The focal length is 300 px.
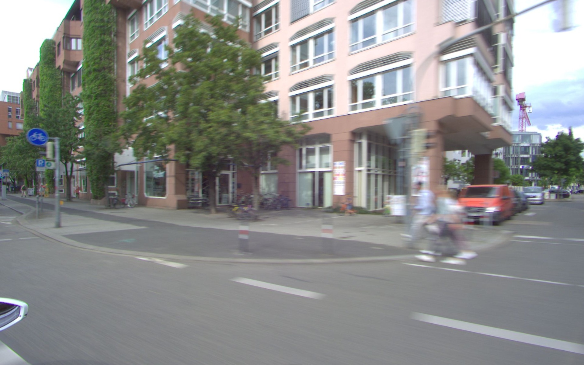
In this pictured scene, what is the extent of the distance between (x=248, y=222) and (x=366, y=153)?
8.67 metres

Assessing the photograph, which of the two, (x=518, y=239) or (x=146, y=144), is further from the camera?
(x=146, y=144)

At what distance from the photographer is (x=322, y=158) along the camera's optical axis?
21539 millimetres

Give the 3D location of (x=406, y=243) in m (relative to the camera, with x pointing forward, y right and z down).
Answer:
(8.73, 3.34, 1.55)

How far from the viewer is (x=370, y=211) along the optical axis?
18822mm

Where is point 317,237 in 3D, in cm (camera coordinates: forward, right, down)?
(955, 79, 151)

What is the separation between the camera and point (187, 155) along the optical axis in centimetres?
1717

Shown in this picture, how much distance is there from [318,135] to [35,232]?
15.8m

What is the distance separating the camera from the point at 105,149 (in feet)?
64.1

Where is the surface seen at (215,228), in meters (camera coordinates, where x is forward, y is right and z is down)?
(11.61, -2.97, 1.53)

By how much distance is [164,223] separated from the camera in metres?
13.1

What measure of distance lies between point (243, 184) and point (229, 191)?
1239mm

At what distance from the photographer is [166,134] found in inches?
548

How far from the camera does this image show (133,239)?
8823mm

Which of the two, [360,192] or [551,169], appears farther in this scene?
[551,169]

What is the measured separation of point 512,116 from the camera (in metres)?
24.8

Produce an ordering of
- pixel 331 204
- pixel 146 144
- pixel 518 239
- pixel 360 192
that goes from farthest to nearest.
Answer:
1. pixel 331 204
2. pixel 360 192
3. pixel 146 144
4. pixel 518 239

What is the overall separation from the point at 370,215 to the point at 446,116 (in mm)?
6537

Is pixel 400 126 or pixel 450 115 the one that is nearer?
pixel 400 126

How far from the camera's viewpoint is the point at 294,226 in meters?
12.8

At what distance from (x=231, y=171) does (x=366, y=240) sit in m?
16.0

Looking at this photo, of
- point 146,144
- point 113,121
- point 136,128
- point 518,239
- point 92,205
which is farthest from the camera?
point 113,121

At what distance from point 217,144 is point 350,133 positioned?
340 inches
